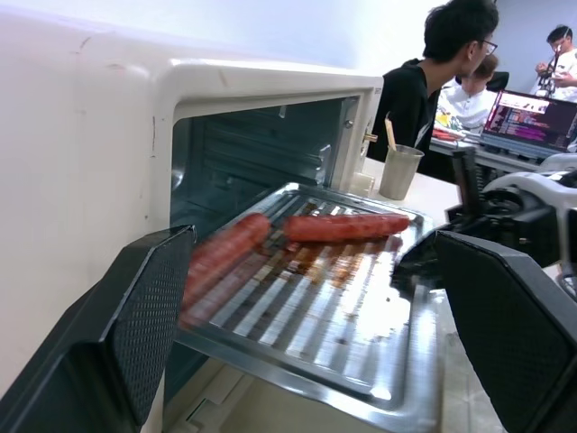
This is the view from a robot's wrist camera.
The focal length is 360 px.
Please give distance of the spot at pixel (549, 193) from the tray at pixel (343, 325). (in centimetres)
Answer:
16.2cm
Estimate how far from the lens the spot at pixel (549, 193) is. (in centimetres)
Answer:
23.2cm
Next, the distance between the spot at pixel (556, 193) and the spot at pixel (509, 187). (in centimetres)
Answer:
3.3cm
